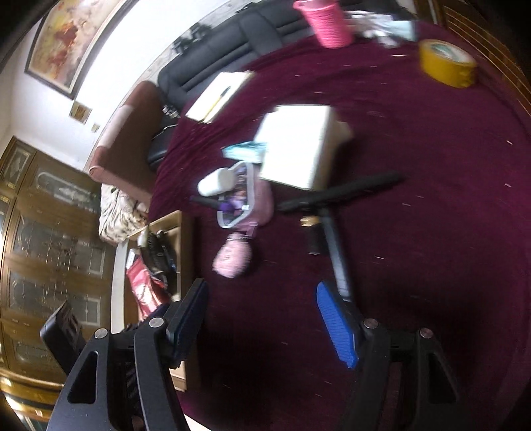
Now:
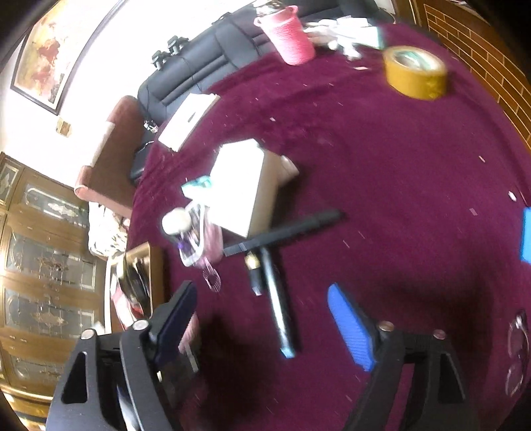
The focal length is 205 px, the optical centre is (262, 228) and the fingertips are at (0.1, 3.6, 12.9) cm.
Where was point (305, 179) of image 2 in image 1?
[359, 145]
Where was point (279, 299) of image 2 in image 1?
[341, 259]
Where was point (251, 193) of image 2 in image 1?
[312, 147]
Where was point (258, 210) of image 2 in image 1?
[319, 163]
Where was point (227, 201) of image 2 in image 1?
[285, 156]
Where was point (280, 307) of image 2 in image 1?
[342, 268]
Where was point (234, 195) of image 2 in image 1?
[294, 149]
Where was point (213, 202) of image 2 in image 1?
[266, 158]
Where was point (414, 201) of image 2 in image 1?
[463, 171]
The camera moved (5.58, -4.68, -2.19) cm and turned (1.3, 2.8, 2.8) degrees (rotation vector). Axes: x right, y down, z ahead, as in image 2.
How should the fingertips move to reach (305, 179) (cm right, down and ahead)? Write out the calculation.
Match in image 1: (359, 145)
Lens distortion: too large to triangulate
Depth by eye ≈ 26.5 cm
Right of the camera ≈ 5.7 cm
Down from the camera ≈ -6.5 cm
From the fingertips = (right, down, depth) - fingertips = (5.7, -6.5, 26.5) - (0.1, 3.6, 12.9) = (5.6, -10.1, 13.6) cm
Is that point where the fingertips would close? no
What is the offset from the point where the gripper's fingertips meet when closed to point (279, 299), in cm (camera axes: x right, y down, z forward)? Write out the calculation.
Match in image 1: (341, 259)
Lens distortion: too large to triangulate
Depth by eye ≈ 22.3 cm
Right of the camera ≈ 1.9 cm
Down from the camera ≈ 8.1 cm
From the fingertips = (right, down, depth) - fingertips = (1.9, 8.1, 22.3) - (0.1, 3.6, 12.9) = (1.8, 4.5, 9.4) cm
Is that point where the fingertips would close? no
